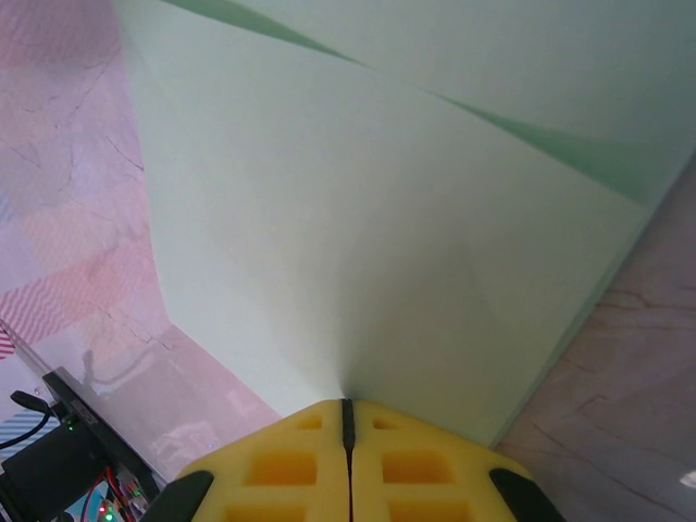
The scene depth at the surface at (320, 362) is 0.09 m.
The scene depth at the surface at (388, 216) is 0.06 m.
The scene depth at the surface at (126, 300) is 0.16 m.
The scene depth at the surface at (284, 100) is 0.07 m.
The scene depth at the surface at (668, 429) is 0.05 m.
The scene depth at the surface at (343, 253) is 0.07 m.
The actual distance between the surface at (37, 367) and the surface at (343, 253) is close to 0.56 m.
